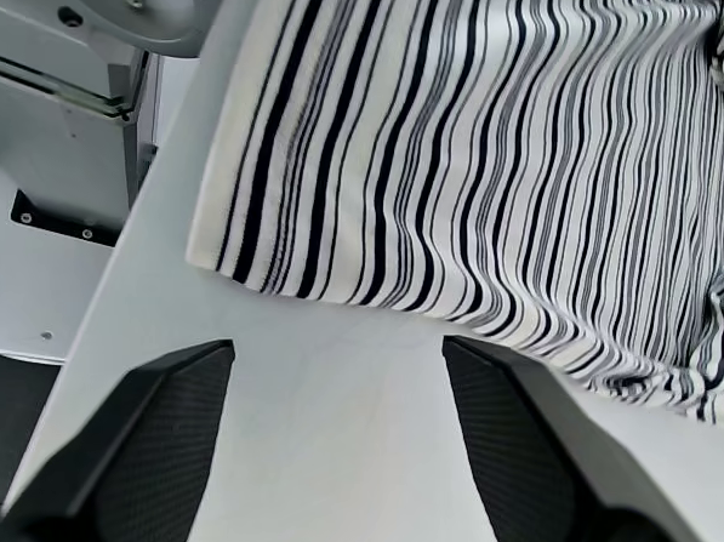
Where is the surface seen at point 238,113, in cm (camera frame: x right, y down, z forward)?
(-4.4, -5.6, 13.6)

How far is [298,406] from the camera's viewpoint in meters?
0.14

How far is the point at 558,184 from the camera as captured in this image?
20.4 centimetres

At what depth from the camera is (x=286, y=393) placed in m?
0.14

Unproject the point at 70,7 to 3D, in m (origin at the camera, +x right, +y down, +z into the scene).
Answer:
(-0.128, -0.116, 0.167)

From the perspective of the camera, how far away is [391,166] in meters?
0.16

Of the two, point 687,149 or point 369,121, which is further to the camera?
point 687,149

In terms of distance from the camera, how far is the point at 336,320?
0.15m

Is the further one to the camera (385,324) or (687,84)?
(687,84)

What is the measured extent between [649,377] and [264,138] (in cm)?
24.8

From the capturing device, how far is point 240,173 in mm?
136

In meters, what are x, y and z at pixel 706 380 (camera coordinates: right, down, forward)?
(0.223, 0.071, 0.236)

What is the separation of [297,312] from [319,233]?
33 mm

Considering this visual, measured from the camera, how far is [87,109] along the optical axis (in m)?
0.23

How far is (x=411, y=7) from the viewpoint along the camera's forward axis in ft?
0.53

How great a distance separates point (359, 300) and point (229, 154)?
0.240 ft

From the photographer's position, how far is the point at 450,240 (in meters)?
0.17

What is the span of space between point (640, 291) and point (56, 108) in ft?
1.22

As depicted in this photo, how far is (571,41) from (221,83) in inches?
6.82

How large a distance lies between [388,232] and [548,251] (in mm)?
97
